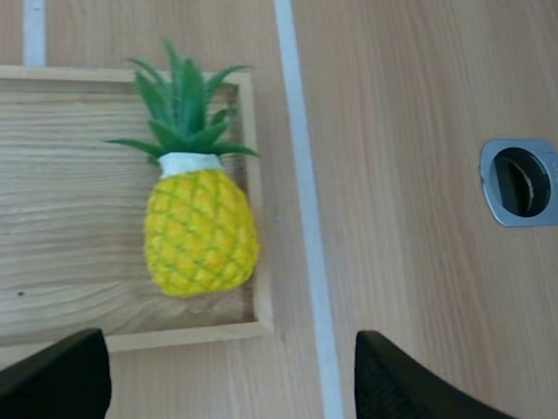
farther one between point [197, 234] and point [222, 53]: point [222, 53]
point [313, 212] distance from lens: 0.293 metres
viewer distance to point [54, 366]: 0.089 metres
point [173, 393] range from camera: 0.248 metres
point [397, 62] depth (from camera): 0.337 metres
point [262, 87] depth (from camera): 0.306 metres
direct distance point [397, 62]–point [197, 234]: 0.219 metres
